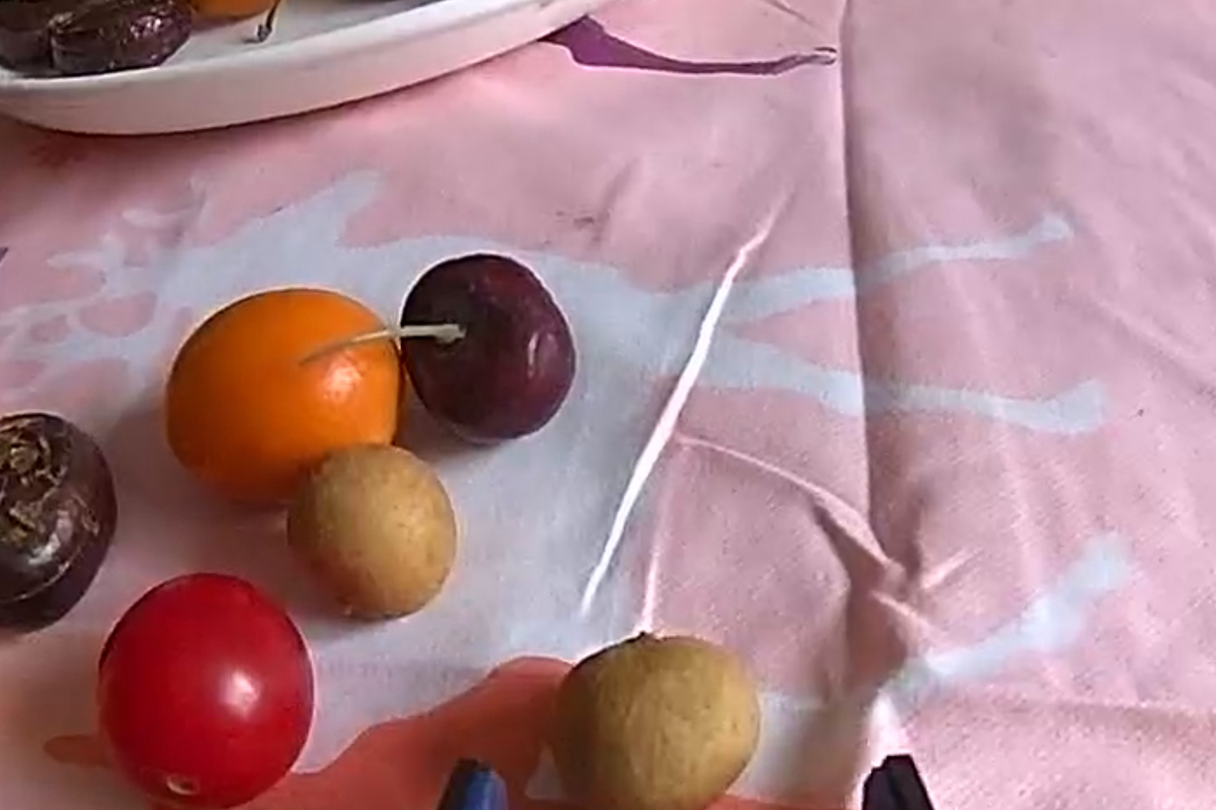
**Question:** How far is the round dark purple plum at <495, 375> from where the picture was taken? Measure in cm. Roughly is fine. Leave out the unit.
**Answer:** 16

